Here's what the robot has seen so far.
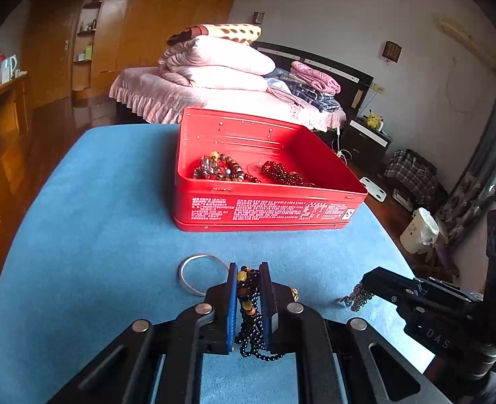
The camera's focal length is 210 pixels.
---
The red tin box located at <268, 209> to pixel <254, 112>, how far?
The straight-line distance between the red tin box located at <268, 209> and pixel <254, 112> is 101.3cm.
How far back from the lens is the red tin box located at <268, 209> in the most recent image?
The depth at the red tin box located at <268, 209> in the most recent image is 21.9cm.
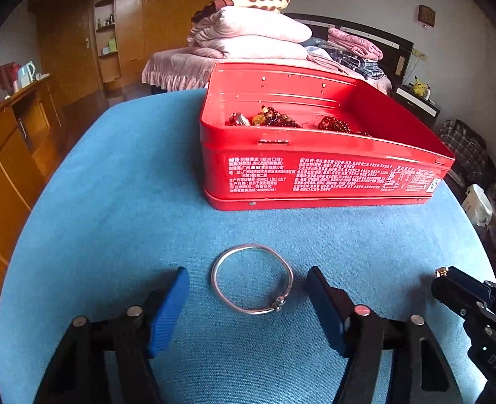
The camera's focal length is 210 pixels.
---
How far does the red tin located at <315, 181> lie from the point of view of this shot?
The red tin located at <315, 181> appears at a camera distance of 13.7cm.
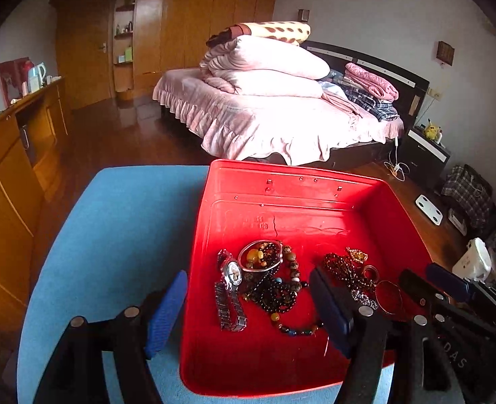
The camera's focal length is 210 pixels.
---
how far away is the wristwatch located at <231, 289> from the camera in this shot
The estimated depth of the wristwatch located at <231, 289> from the camera is 17.8cm.
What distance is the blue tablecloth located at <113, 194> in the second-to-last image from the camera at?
From the look of it, the blue tablecloth located at <113, 194> in the second-to-last image is 16.0cm from the camera.
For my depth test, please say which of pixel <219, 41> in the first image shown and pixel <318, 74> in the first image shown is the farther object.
Of pixel <219, 41> in the first image shown and pixel <318, 74> in the first image shown, the one farther from the camera is pixel <318, 74> in the first image shown.
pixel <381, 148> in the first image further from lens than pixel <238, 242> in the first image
yes
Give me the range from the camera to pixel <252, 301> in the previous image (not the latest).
Relative to the camera, pixel <252, 301> in the previous image (not the latest) sits at a depth of 10.9cm.
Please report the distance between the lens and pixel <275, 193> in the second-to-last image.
Pixel <275, 193> in the second-to-last image lies at roughly 14.3cm from the camera.
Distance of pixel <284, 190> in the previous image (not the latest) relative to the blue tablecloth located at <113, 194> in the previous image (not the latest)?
A straight line from the blue tablecloth located at <113, 194> in the previous image (not the latest) to pixel <284, 190> in the previous image (not the latest) would be 14.9cm long.
